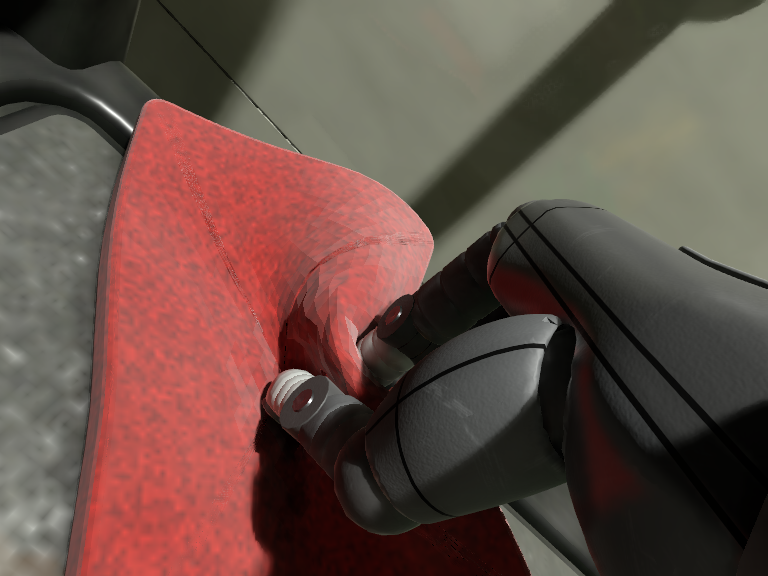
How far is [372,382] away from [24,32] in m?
0.136

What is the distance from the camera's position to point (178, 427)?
0.390ft

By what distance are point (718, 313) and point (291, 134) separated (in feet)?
0.830

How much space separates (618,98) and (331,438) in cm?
20.7

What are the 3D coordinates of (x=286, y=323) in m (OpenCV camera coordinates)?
(-0.026, 0.009, 0.151)

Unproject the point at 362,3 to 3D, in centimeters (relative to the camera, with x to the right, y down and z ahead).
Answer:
(-0.9, -12.4, 24.9)

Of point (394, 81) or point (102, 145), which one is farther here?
point (394, 81)

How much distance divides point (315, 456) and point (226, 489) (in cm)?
2.5

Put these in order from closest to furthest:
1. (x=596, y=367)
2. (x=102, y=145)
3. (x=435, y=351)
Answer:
(x=596, y=367), (x=435, y=351), (x=102, y=145)

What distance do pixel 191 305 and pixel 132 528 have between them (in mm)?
54

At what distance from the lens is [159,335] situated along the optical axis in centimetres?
12.7

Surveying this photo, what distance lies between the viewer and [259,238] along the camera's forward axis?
162 mm

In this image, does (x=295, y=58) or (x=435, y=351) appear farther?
(x=295, y=58)

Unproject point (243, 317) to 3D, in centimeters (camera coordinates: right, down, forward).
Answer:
(-3.7, 0.8, 15.0)

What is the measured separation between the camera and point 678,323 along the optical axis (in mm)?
63

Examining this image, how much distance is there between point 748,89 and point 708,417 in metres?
0.231

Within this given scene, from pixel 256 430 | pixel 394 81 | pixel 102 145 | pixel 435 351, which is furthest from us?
pixel 394 81

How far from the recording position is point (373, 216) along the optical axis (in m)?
0.170

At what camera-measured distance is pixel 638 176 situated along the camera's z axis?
10.14 inches

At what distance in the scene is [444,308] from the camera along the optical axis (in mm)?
126

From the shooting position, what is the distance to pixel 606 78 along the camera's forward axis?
241 millimetres

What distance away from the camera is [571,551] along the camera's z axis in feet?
0.754

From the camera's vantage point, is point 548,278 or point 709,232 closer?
point 548,278
